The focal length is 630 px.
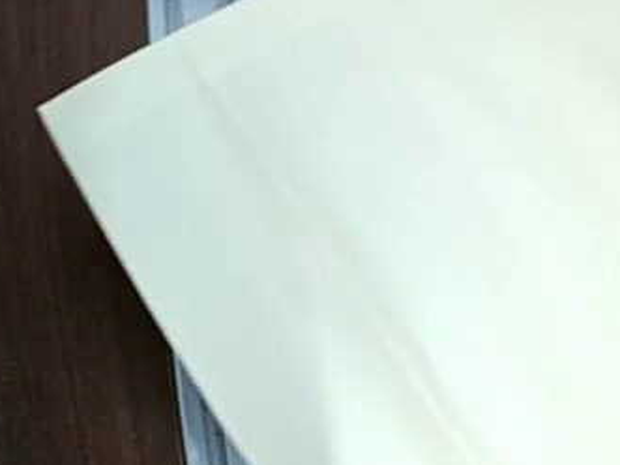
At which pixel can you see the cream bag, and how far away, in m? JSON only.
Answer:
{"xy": [461, 255], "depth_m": 0.188}

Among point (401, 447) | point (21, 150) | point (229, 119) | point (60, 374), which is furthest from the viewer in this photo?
point (21, 150)

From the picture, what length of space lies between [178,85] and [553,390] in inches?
5.95

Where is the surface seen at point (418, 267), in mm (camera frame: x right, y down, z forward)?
(32, 10, 186)

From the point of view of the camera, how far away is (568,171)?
20.0cm

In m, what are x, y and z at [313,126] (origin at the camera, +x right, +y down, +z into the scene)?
(0.001, -0.033, 0.195)

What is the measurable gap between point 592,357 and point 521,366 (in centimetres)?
2.6

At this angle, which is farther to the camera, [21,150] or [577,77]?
[21,150]

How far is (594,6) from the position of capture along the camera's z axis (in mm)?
222

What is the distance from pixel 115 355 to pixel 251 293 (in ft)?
0.44

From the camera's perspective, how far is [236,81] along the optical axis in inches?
7.75

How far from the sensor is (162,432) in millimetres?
276

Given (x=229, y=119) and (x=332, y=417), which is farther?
(x=229, y=119)

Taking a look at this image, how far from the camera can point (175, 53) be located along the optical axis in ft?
0.65

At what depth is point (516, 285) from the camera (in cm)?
18.8

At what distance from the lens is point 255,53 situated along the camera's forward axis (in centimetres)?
20.0

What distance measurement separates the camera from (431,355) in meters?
0.18

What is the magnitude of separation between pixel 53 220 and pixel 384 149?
18.3 centimetres
